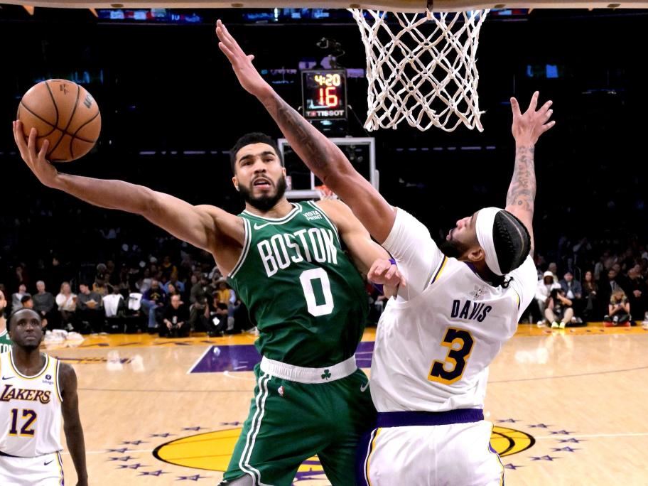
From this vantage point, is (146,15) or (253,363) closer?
(253,363)

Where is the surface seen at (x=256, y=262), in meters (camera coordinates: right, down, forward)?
(-0.30, 0.09, 3.69)

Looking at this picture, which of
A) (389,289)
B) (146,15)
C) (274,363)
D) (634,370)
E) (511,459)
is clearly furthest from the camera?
(146,15)

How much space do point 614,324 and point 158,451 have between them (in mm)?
10794

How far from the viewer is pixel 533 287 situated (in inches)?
138

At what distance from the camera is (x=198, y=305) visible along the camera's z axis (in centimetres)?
1581

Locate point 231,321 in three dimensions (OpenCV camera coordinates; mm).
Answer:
(-1738, 1483, 15862)

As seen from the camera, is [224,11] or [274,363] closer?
[274,363]

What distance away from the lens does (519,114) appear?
159 inches

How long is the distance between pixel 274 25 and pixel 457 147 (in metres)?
7.13

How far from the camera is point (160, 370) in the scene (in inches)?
462

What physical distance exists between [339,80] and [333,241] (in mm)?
9780

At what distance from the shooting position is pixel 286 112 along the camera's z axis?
3114 mm

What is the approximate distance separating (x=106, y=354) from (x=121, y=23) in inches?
336

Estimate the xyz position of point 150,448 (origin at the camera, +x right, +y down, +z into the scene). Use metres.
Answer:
(-1.54, 1.83, 7.46)

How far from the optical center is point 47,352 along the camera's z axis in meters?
13.7

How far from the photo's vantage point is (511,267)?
9.90 ft

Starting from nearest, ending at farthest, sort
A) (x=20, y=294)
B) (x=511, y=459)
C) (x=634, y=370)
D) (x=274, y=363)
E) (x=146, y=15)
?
1. (x=274, y=363)
2. (x=511, y=459)
3. (x=634, y=370)
4. (x=20, y=294)
5. (x=146, y=15)

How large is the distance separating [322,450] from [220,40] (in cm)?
175

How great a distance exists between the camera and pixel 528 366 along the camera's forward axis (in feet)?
36.9

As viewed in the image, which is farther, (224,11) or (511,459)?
(224,11)

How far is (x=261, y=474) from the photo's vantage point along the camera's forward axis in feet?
11.3

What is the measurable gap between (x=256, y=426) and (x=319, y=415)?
271mm
